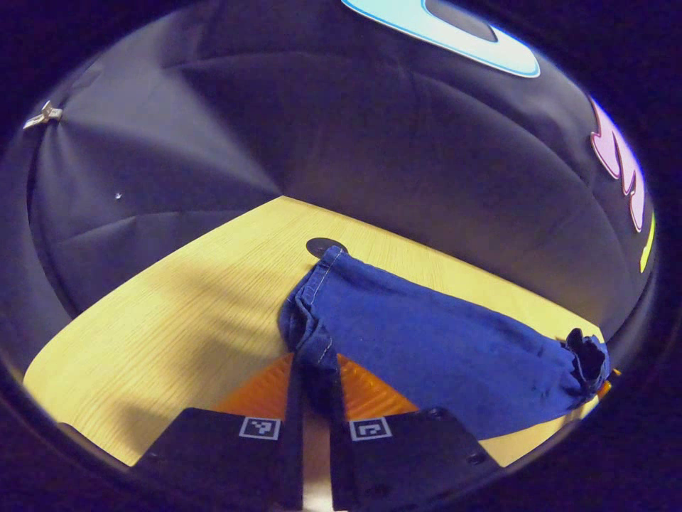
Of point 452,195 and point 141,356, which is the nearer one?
point 141,356

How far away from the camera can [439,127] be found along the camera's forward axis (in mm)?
221

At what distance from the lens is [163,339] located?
0.119 metres

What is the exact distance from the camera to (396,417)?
61 mm

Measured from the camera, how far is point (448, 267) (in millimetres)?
331

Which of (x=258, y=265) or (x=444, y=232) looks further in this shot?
(x=444, y=232)

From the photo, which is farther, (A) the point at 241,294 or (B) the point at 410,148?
(B) the point at 410,148

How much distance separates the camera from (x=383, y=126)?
243 mm

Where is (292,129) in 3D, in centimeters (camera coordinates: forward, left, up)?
(27.5, 6.5, 20.7)

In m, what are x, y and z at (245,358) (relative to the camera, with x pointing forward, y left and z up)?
(0.135, 0.066, -0.082)

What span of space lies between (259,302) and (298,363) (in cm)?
8.5

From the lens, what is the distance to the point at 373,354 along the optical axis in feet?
0.552

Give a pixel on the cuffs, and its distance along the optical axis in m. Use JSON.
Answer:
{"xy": [307, 320], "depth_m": 0.168}

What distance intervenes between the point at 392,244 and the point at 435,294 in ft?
0.401

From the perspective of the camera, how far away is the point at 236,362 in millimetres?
130

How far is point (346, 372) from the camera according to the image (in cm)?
10.5

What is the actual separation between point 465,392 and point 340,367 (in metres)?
0.129

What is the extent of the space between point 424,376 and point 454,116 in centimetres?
31.5
